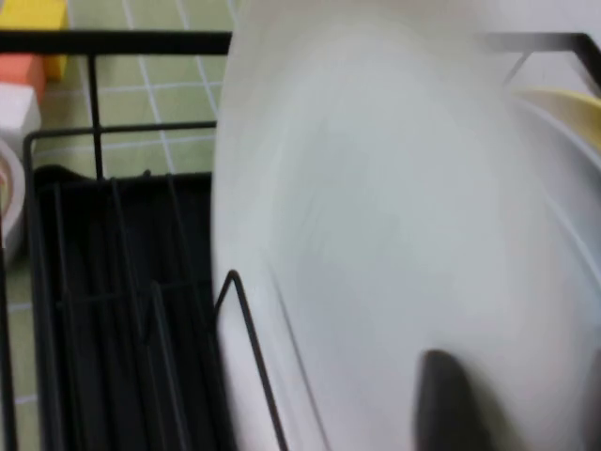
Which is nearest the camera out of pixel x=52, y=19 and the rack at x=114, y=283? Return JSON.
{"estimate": "rack at x=114, y=283"}

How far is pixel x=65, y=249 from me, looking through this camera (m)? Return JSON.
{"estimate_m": 0.29}

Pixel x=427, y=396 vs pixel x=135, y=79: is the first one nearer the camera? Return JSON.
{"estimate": true}

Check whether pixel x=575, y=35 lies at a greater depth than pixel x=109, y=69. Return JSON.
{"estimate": false}

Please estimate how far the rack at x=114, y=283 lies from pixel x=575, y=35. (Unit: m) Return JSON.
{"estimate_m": 0.28}

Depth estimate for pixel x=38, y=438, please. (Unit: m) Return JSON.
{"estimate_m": 0.26}

